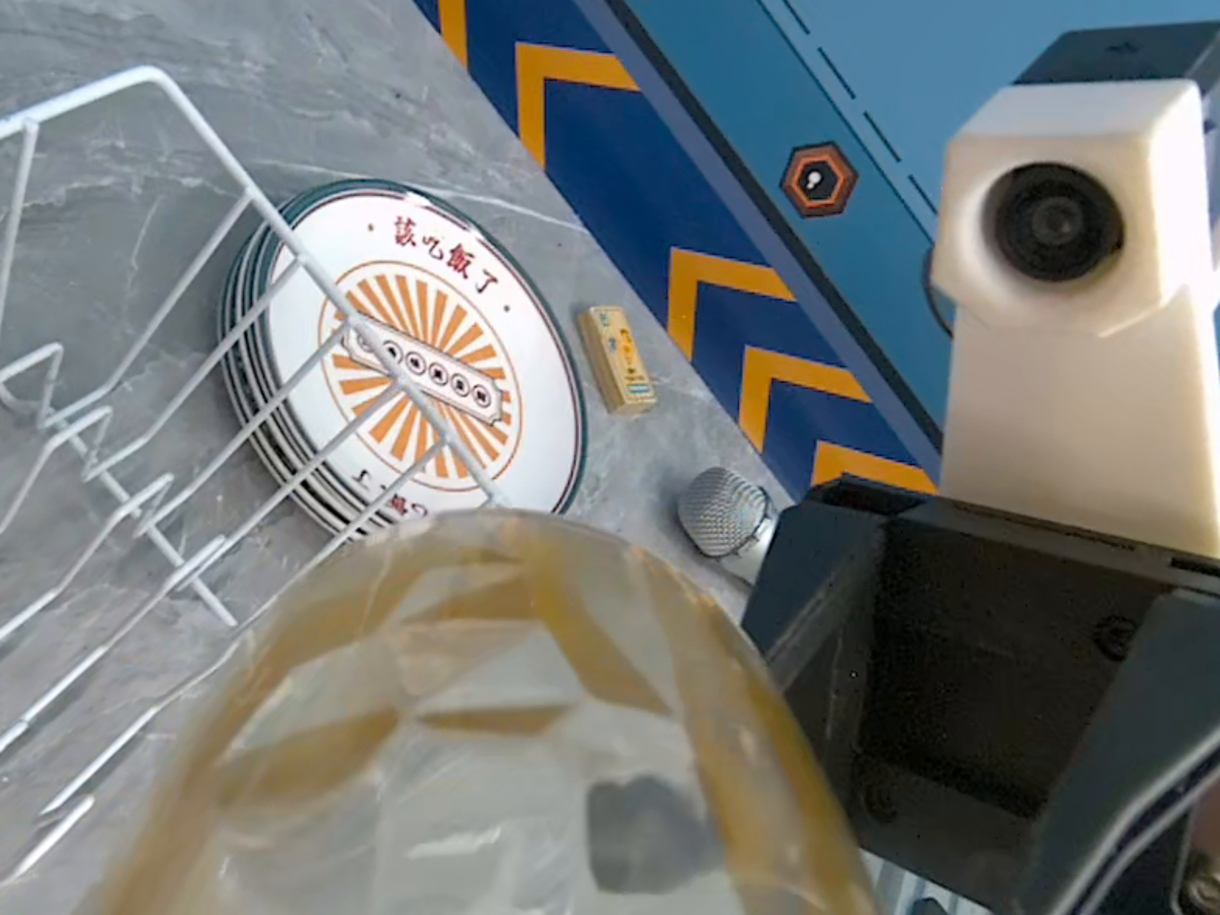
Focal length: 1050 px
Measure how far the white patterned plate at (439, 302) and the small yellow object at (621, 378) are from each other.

14 centimeters

